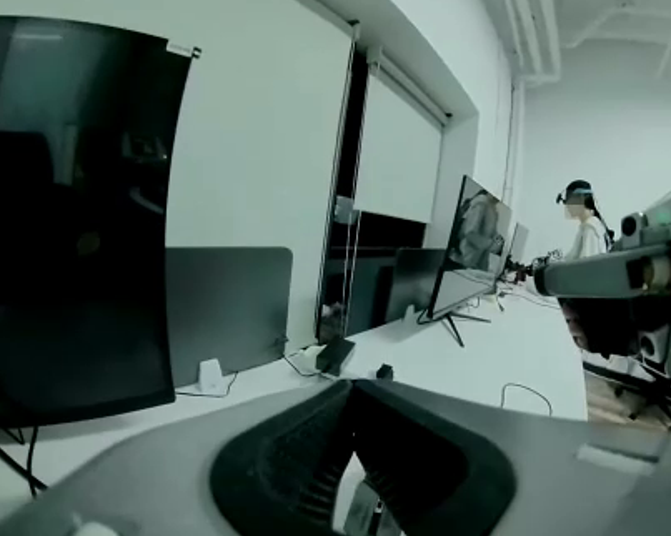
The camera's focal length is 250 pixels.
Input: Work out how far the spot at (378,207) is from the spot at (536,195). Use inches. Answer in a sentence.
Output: distance from the spot at (378,207) to the spot at (536,195) is roughly 80.3 in
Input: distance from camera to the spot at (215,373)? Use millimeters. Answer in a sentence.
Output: Measured from the camera, the spot at (215,373) is 415 mm away.
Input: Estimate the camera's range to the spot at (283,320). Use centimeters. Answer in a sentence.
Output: The estimated depth of the spot at (283,320) from the camera is 49.4 cm.
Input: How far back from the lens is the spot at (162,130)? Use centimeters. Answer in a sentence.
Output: The estimated depth of the spot at (162,130) from the camera is 17.4 cm.
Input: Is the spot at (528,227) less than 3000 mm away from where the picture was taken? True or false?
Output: True
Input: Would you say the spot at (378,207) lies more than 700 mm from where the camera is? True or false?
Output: True
